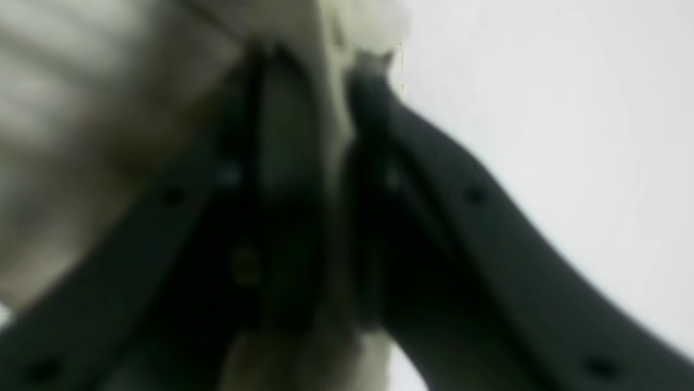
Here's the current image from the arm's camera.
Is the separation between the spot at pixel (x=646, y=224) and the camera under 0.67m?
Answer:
Yes.
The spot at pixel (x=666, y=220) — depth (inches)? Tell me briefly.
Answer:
From where the picture was taken, the spot at pixel (x=666, y=220) is about 15.4in away.
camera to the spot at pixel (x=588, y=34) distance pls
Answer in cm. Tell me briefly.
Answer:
The camera sees the spot at pixel (x=588, y=34) at a depth of 39.5cm.
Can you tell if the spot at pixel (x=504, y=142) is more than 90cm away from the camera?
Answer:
No.
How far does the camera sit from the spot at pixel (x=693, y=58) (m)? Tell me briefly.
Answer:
The spot at pixel (x=693, y=58) is at a depth of 0.422m.
